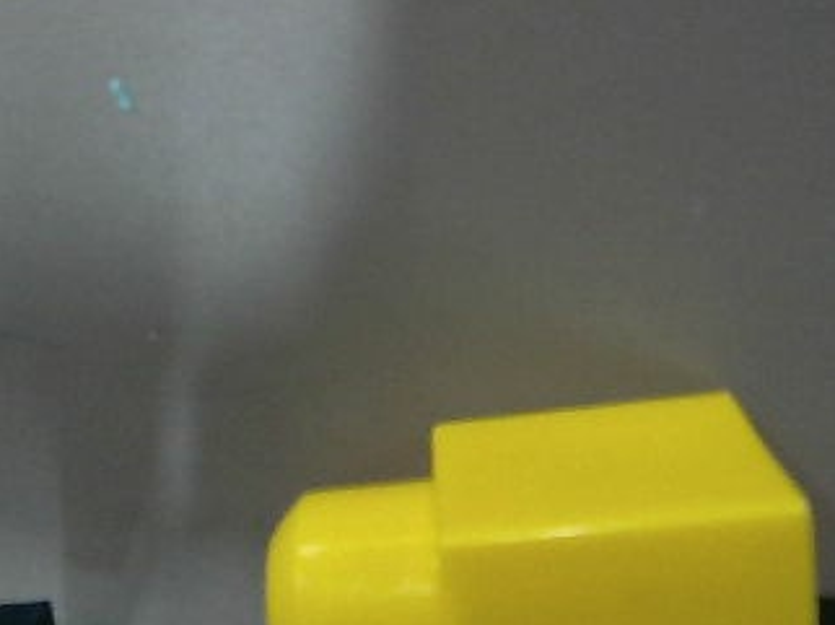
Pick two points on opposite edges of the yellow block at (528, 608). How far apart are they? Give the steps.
Real span ~ 5.8 cm
Endpoints: (272, 621), (813, 595)
Span in the image = sqrt((813 - 272)**2 + (621 - 595)**2) = 542 px
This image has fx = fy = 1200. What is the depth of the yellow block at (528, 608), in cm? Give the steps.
Depth = focal length * real span / span in the image = 1200 * 5.8 / 542 = 12.8 cm
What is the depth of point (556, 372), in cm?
15.3
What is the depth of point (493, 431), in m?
0.15
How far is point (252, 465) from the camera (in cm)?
15.8
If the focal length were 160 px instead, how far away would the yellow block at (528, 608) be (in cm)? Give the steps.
Depth = focal length * real span / span in the image = 160 * 5.8 / 542 = 1.7 cm
